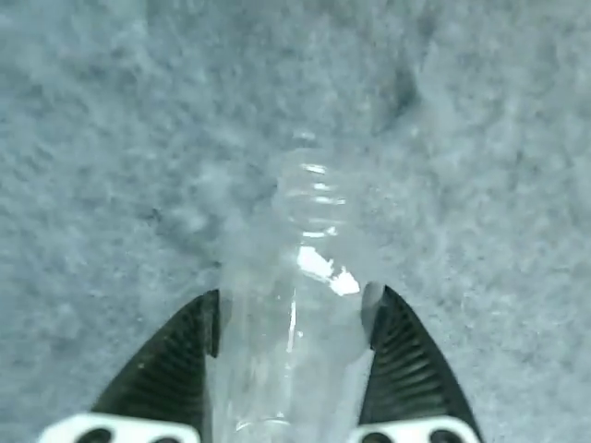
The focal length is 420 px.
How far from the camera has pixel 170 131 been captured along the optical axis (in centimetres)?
13.6

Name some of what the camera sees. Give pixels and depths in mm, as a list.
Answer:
- bottle (296, 351): 138 mm

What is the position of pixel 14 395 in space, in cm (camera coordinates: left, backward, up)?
(10.2, -14.4, -6.1)

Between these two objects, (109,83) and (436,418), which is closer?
(436,418)

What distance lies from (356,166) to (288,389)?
79 mm

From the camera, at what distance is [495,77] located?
14.3 cm

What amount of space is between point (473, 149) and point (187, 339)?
0.367 ft

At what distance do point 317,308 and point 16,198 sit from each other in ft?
0.339

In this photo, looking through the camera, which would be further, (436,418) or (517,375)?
(517,375)

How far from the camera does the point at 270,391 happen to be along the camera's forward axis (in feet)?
0.456

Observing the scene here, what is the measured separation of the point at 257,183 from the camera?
0.141 m

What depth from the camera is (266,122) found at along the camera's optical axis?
0.138m

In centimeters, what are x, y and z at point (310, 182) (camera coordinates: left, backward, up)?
(-0.2, -14.0, 1.3)

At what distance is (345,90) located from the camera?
13.9 cm

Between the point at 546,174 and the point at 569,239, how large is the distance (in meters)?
0.026

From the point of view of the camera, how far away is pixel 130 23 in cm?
13.0

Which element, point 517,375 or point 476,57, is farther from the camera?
point 517,375

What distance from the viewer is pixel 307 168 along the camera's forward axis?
14.2cm
